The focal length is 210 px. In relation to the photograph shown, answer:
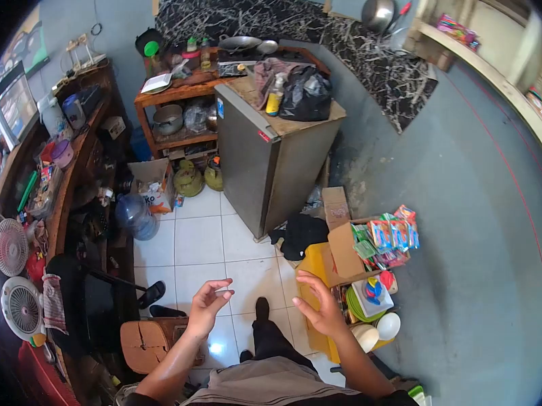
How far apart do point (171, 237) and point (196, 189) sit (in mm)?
467

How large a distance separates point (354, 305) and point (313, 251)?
40.2cm

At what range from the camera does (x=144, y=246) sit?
1529 millimetres

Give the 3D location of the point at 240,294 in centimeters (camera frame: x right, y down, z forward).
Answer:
(-23.2, 68.0, 143.2)

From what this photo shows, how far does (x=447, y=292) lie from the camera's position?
617 mm

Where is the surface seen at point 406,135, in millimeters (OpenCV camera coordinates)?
(682, -355, 859)

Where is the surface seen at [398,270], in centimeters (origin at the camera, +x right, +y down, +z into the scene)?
(71.4, 37.4, 96.5)

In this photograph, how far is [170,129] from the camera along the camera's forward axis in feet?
4.79

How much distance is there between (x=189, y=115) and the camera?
1452 mm

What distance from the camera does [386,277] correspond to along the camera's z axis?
0.97 meters

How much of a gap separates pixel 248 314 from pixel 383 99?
166.3 cm

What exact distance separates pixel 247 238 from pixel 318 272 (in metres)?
0.78

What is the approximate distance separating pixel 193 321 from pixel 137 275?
1.46 meters

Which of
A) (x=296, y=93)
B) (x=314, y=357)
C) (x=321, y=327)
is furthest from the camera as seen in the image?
(x=314, y=357)

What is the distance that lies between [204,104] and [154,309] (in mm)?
1621

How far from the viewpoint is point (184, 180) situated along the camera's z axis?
1605 millimetres

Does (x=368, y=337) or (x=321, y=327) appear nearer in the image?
(x=321, y=327)

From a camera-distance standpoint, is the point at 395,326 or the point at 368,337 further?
the point at 395,326

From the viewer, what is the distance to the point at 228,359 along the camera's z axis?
1137 mm

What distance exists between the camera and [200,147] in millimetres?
1653

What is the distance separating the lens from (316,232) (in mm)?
1648

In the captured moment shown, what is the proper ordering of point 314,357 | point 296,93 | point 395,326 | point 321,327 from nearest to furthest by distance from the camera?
point 321,327
point 296,93
point 395,326
point 314,357
